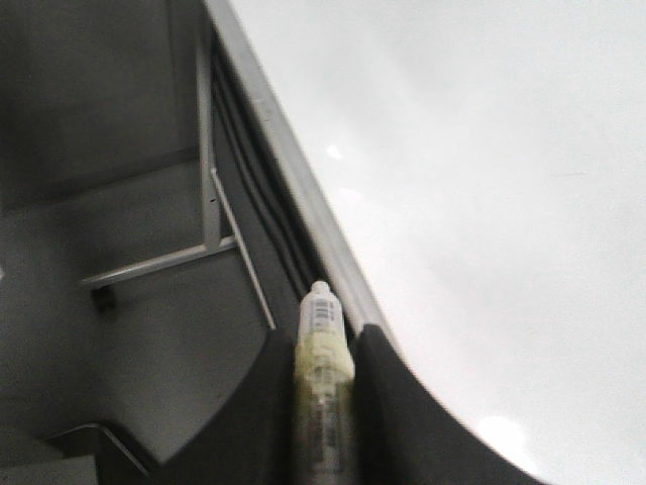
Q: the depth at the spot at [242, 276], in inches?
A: about 45.3 inches
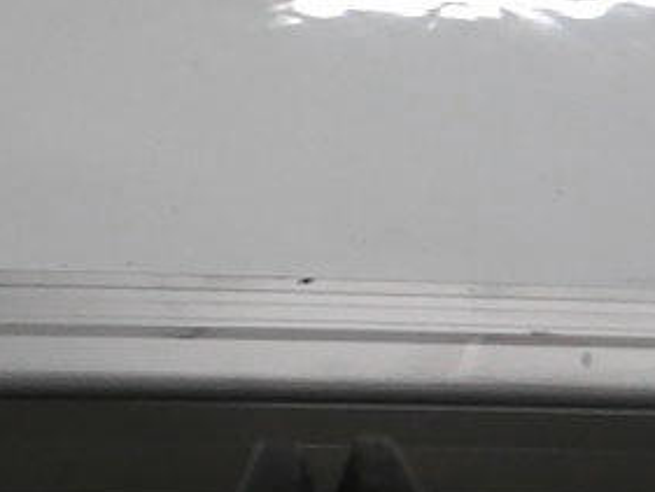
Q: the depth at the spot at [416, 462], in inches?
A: about 7.1 inches
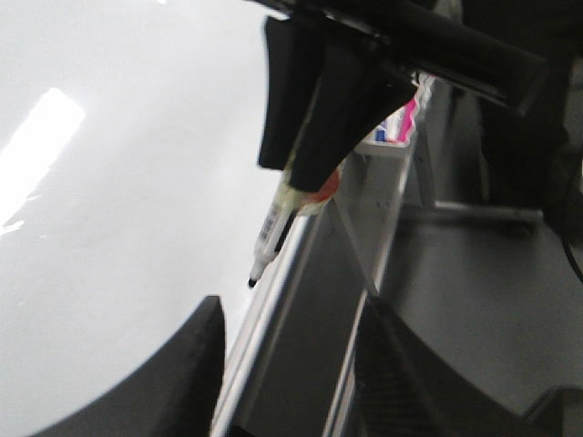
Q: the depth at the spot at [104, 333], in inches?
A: about 12.6 inches
